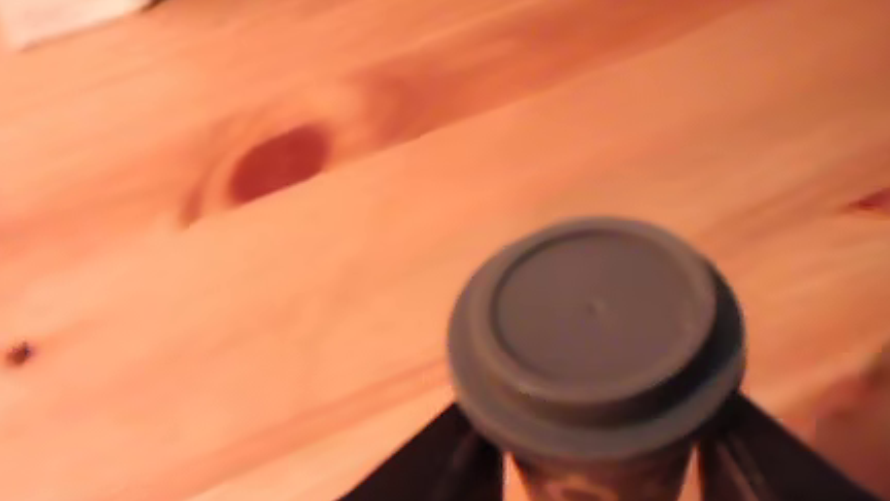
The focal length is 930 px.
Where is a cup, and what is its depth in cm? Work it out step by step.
Location: (596, 341)
Edge pixels: (500, 448), (726, 286)
Apparent span = √((726 - 500)² + (448 - 286)²) = 278 px
Actual span ≈ 3.2 cm
Depth = focal length · actual span / apparent span = 930 · 3.2 / 278 = 10.7 cm
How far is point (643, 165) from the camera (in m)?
0.286
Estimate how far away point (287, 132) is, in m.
0.315
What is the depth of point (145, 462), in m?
0.238
